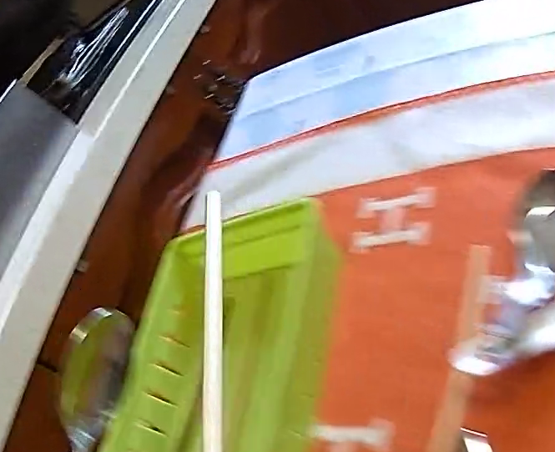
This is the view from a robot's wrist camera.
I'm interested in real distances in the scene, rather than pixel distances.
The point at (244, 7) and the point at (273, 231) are 20.9 in apart.
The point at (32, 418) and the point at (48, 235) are 6.0 in apart.
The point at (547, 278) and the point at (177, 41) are 18.9 in apart.
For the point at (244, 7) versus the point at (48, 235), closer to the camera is the point at (48, 235).
